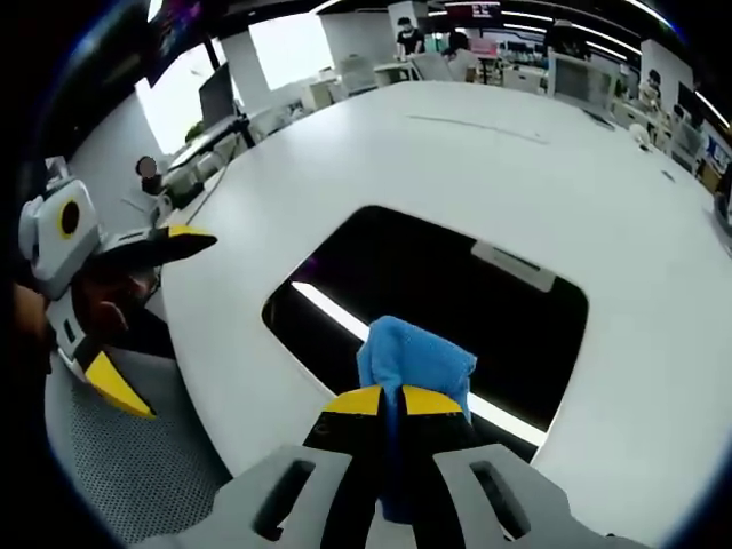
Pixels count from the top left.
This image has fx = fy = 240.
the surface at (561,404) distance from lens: 10 cm.
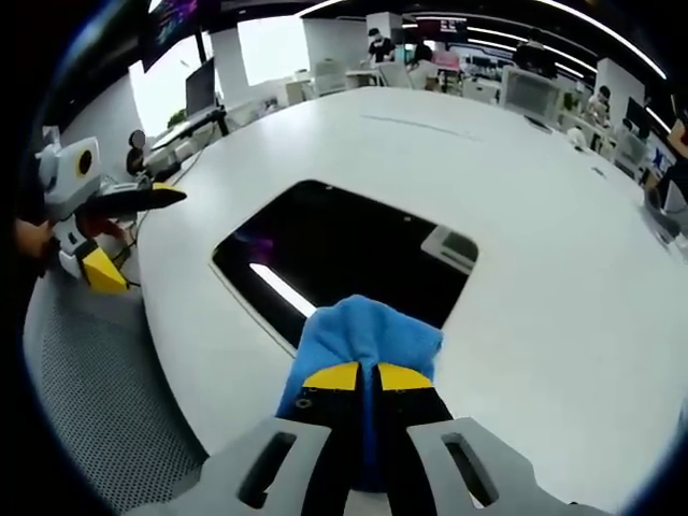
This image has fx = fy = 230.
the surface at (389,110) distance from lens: 52 cm.
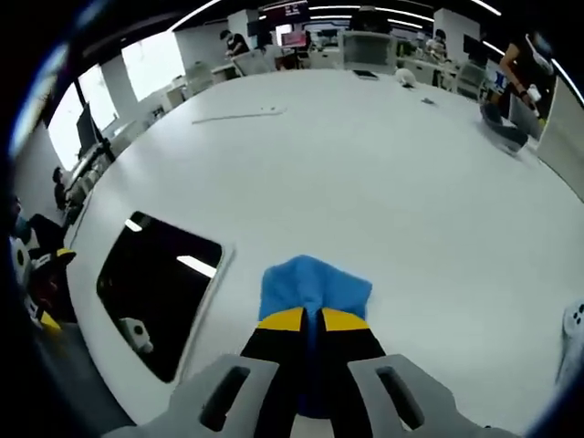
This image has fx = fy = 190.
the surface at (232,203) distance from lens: 21 cm.
